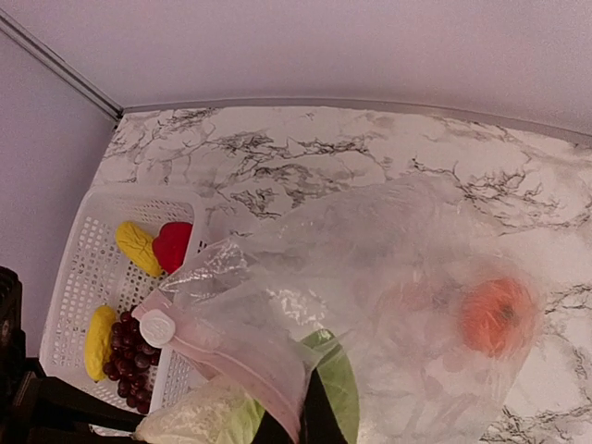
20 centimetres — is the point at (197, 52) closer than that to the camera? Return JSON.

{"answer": false}

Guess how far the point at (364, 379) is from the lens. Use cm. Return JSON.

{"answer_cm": 31.2}

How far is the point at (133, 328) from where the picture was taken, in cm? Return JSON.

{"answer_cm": 37.3}

